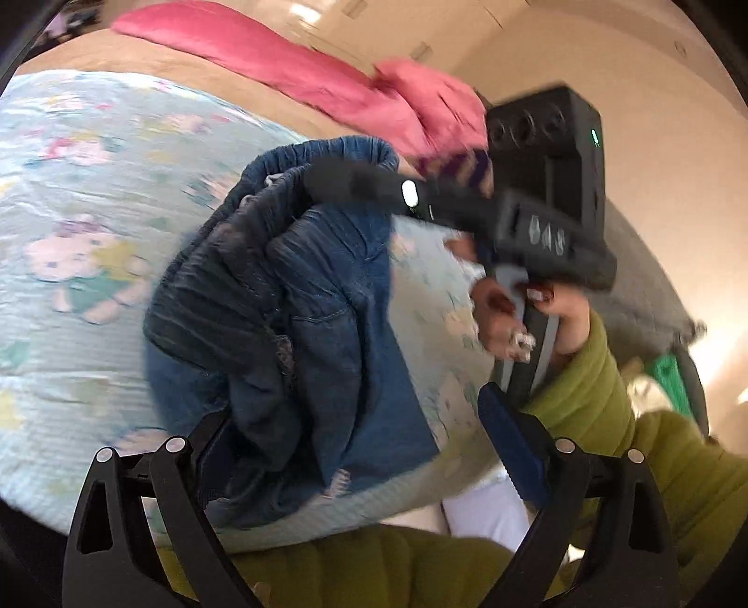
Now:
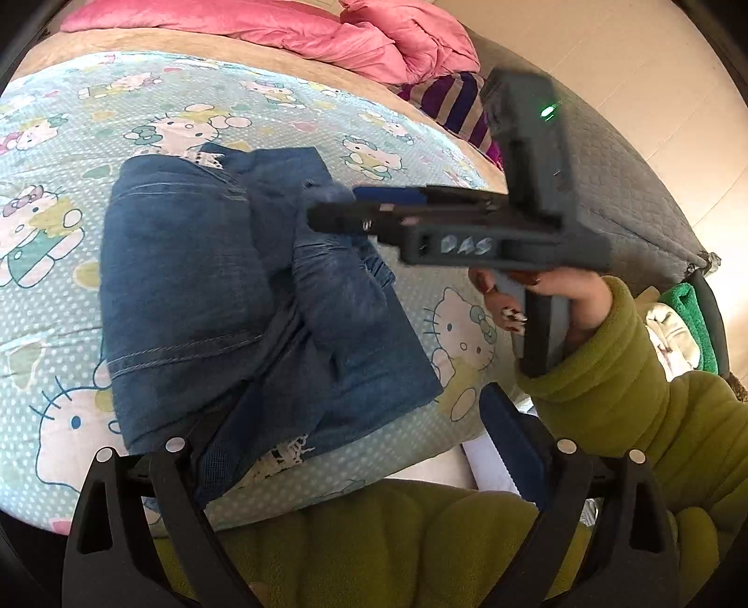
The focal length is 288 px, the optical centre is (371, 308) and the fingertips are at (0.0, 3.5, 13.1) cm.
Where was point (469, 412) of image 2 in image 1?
[456, 473]
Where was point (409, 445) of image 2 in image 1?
[409, 495]
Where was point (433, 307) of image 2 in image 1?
[436, 388]
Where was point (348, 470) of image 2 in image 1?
[364, 509]
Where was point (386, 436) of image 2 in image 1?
[395, 486]
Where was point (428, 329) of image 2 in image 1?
[430, 404]
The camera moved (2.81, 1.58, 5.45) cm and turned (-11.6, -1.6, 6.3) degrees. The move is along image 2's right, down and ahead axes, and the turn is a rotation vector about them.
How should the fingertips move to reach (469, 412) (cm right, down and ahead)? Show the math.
Same point in image 1: (456, 473)
Lens distortion: too large to triangulate
Depth by eye ≈ 22.5 cm
Right of the camera ≈ 8.3 cm
Down from the camera ≈ 8.9 cm
From the fingertips = (right, down, depth) - fingertips = (8.3, 8.9, 22.5) - (0.0, 3.5, 13.1) = (8.3, 5.4, 9.4) cm
Between the fingers? no
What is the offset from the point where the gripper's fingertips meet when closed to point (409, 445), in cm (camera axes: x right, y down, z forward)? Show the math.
Same point in image 1: (409, 495)
Lens distortion: too large to triangulate
Depth by eye ≈ 17.9 cm
Right of the camera ≈ 2.6 cm
Down from the camera ≈ 9.3 cm
From the fingertips = (right, down, depth) - fingertips = (2.6, 9.3, 17.9) - (0.0, 3.5, 13.1) = (2.6, 5.8, 4.8) cm
Between the fingers? no
